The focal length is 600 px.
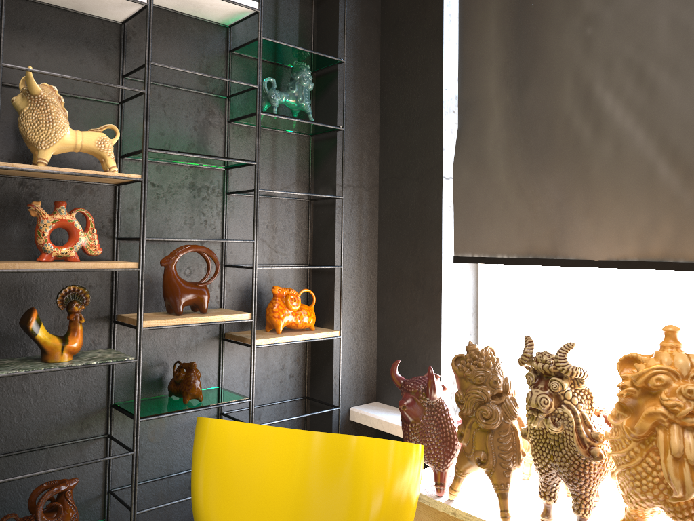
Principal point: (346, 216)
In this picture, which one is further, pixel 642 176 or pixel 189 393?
pixel 189 393

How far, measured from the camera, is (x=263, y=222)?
2.93 m

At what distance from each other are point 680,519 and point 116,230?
6.99ft

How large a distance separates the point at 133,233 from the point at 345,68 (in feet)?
4.16

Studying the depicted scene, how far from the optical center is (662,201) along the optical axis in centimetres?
210

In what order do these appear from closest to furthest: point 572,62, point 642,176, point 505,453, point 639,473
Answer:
1. point 639,473
2. point 505,453
3. point 642,176
4. point 572,62

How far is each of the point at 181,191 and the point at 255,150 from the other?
39cm

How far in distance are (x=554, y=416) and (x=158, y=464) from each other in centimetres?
170

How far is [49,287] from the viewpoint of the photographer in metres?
2.28

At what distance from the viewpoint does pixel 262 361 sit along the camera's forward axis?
9.52 ft

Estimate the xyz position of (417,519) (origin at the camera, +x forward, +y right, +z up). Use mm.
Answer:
(2099, 248, -1057)

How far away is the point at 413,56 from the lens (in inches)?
120

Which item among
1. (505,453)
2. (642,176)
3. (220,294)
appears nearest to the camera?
(505,453)

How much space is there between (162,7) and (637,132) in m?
2.00

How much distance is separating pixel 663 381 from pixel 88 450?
207 centimetres

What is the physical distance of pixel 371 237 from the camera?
10.3ft

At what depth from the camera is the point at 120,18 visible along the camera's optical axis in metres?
2.45

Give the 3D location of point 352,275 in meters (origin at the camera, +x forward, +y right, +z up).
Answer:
(3.06, 0.03, -0.30)

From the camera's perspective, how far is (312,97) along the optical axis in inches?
124

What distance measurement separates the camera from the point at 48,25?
231 cm

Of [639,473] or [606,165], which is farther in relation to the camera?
[606,165]

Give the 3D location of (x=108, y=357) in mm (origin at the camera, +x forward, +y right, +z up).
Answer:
(2216, -881, -520)

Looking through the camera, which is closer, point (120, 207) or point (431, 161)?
point (120, 207)
